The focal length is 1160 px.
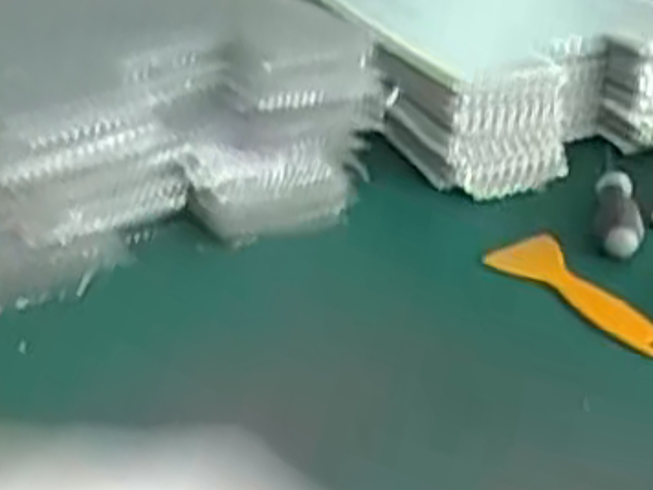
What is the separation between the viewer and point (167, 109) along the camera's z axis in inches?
25.33

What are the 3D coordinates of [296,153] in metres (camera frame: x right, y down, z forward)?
(-0.018, -0.055, 0.703)

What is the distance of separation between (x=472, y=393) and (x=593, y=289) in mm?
115

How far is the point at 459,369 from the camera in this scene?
29.30 inches

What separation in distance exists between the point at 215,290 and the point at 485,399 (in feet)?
0.610

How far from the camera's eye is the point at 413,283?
73.5cm

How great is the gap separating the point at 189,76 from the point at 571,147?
310mm

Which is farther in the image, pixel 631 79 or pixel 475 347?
pixel 631 79

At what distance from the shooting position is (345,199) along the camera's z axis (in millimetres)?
743

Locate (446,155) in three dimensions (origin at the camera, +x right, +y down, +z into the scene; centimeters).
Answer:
(8.0, -6.0, 77.3)

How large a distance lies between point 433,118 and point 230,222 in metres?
0.160

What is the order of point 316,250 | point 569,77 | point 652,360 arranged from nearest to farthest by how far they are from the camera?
point 652,360
point 316,250
point 569,77

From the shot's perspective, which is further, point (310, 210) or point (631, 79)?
point (631, 79)

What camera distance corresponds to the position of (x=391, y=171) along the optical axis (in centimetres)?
76.6

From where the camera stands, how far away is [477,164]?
770 millimetres

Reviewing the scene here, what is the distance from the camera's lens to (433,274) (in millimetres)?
732

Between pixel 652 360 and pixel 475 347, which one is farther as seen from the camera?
pixel 475 347

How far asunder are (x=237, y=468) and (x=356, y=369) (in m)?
0.580

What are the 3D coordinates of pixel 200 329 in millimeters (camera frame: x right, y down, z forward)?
(-80, 54, 747)

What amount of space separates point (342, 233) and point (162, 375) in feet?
0.490

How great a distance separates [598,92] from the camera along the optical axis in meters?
0.855

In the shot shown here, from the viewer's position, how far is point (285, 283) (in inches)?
29.12

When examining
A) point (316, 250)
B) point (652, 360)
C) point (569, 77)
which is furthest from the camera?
point (569, 77)
